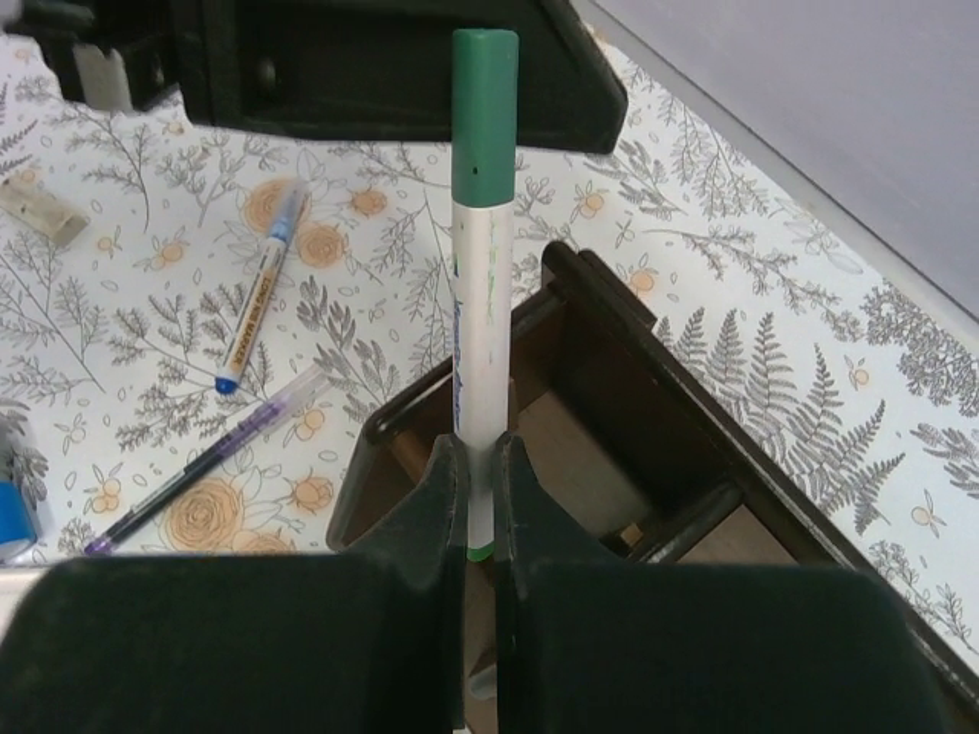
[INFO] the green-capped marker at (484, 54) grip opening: 1.2 cm
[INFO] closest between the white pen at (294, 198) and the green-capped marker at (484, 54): The green-capped marker
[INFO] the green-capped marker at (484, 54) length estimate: 10.7 cm
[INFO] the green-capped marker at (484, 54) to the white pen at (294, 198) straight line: 27.7 cm
